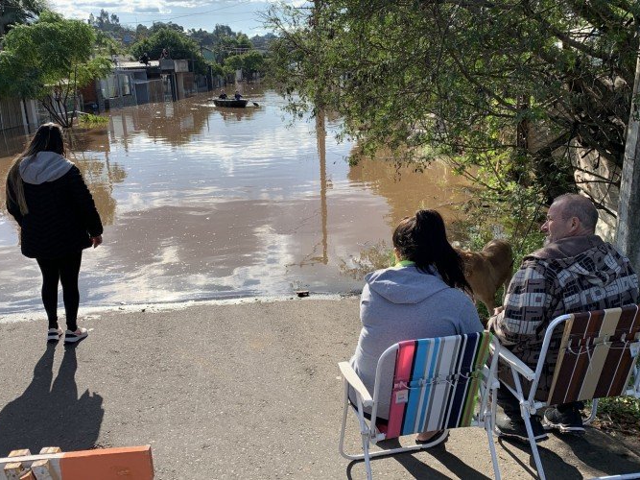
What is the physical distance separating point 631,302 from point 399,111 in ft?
9.07

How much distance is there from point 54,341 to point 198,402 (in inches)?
62.1

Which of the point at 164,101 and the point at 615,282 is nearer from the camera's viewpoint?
the point at 615,282

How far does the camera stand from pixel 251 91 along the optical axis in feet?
196

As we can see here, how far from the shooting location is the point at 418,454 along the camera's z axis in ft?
10.4

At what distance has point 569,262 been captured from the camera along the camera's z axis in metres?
2.88

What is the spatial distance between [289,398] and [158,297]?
2993 mm

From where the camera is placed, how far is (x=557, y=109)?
5.41 m

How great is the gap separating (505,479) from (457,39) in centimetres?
288

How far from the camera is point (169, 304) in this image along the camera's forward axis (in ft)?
17.9

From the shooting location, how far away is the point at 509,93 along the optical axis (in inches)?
189

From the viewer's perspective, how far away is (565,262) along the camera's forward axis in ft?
9.45

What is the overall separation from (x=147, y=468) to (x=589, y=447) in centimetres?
229

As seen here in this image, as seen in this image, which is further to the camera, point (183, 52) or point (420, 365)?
point (183, 52)

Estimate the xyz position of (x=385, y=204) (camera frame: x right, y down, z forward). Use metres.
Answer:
(1.14, -0.61, 10.53)

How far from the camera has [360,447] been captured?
3.22m

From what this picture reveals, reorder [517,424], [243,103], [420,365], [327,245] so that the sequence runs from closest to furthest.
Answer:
[420,365] → [517,424] → [327,245] → [243,103]

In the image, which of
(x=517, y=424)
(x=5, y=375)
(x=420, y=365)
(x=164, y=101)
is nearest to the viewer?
(x=420, y=365)

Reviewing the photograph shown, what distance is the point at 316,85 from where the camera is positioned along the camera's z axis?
585 cm

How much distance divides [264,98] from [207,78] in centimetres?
3077

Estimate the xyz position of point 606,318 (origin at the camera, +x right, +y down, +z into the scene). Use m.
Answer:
(1.24, 0.34, 2.60)

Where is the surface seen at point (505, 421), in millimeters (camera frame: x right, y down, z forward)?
(1025, 1007, 3336)

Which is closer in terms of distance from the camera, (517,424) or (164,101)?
(517,424)
